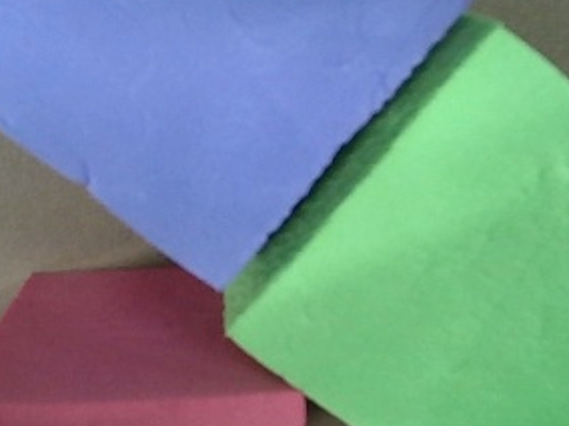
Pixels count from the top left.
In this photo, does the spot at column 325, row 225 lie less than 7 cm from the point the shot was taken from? No.
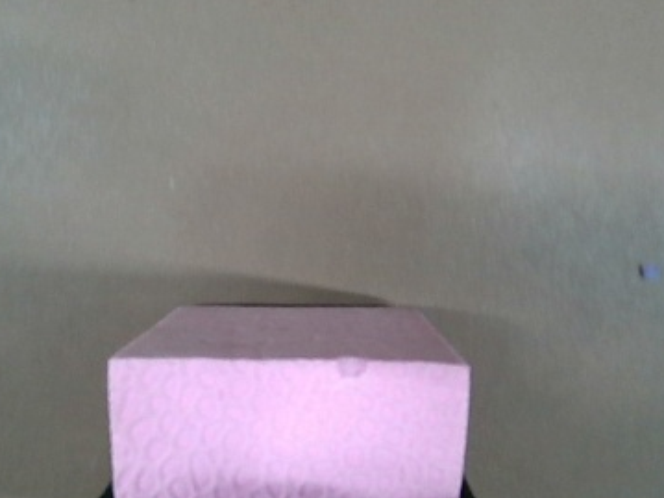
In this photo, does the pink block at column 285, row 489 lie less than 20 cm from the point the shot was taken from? Yes.
